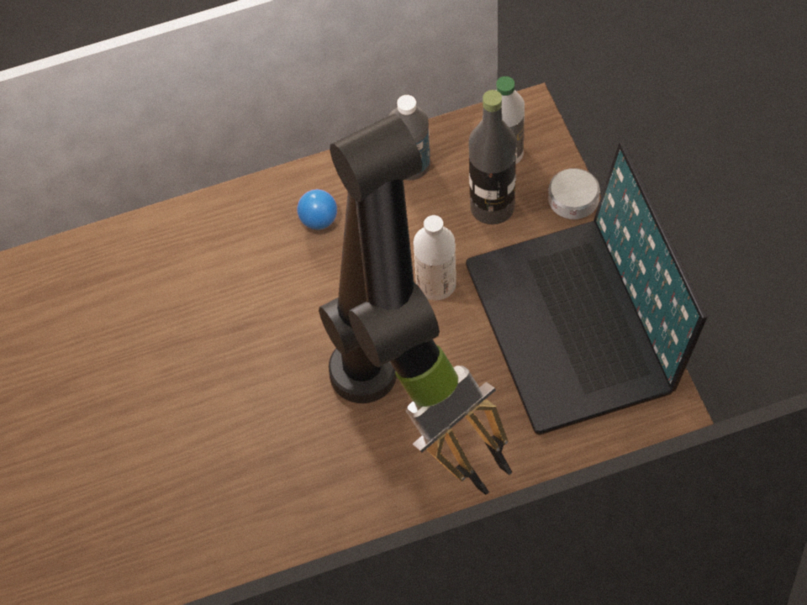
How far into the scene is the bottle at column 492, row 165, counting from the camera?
From the viewpoint of this photo, the bottle at column 492, row 165 is 10.9ft away.
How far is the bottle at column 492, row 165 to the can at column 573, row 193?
The 3D distance between the bottle at column 492, row 165 and the can at column 573, row 193 comes to 0.6ft.
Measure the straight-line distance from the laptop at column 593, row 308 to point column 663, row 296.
distance from the laptop at column 593, row 308 to point column 663, row 296 is roughly 0.5ft
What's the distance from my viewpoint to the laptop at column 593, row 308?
The image puts the laptop at column 593, row 308 at a depth of 11.0ft.
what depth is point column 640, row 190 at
Point column 640, row 190 has a depth from the camera of 10.6ft.
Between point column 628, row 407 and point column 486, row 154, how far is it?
Point column 486, row 154 and point column 628, row 407 are 1.5ft apart.
